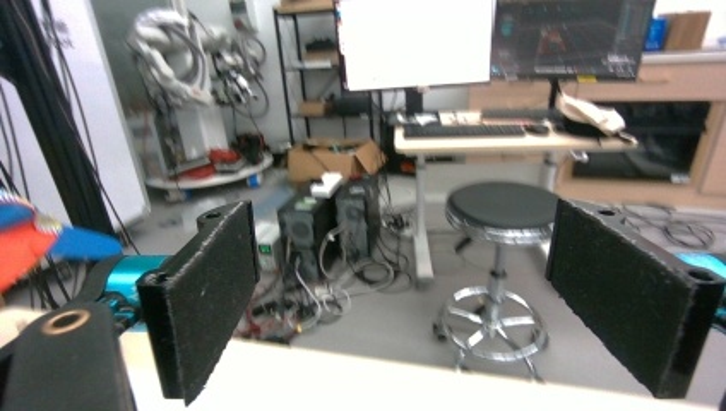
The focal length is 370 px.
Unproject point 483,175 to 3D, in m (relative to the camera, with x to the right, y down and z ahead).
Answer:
(0.592, -0.142, 1.827)

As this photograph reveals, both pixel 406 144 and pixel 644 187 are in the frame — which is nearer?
pixel 406 144

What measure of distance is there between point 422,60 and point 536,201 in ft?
2.616

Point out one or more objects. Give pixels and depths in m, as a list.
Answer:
- desk (516, 139): 1.298 m
- stool (500, 213): 0.952 m
- cap (35, 240): 0.334 m

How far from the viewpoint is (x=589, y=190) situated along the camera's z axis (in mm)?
2285

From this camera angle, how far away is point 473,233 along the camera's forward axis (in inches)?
36.71

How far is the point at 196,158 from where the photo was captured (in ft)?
9.439

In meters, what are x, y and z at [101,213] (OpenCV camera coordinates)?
(-0.886, 0.029, 1.254)

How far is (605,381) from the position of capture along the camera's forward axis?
1.122m

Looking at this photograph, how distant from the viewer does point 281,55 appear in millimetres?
2847

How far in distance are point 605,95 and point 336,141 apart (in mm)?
1803

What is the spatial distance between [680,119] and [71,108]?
2.793 m

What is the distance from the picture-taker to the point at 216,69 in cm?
291.6

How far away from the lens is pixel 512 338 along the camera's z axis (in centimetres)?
126.8

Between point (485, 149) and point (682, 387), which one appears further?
point (485, 149)

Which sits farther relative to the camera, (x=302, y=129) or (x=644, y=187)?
(x=302, y=129)

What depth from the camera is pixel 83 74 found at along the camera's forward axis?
184.5 centimetres

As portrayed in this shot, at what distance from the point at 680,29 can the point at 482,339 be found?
190.3 cm
